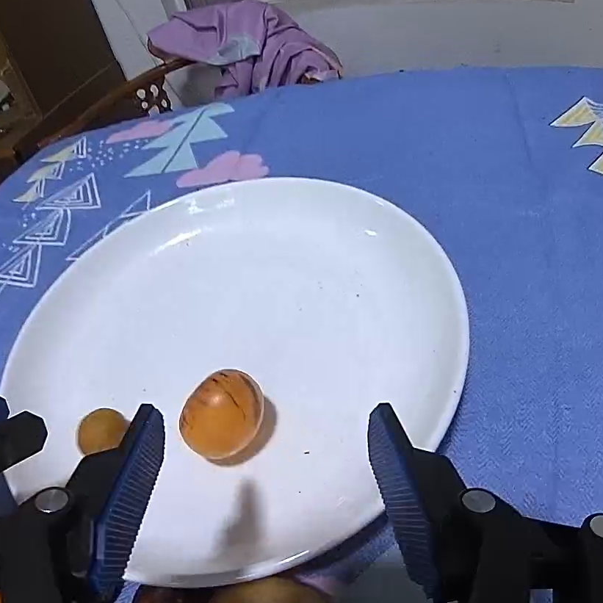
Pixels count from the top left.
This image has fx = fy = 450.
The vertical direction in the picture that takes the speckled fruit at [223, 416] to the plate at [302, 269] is up.
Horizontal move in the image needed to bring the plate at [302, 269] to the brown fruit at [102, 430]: left.
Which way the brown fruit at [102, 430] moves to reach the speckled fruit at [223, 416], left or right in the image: right.
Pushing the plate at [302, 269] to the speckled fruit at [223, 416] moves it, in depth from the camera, closer
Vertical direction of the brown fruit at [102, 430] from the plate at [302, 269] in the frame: down
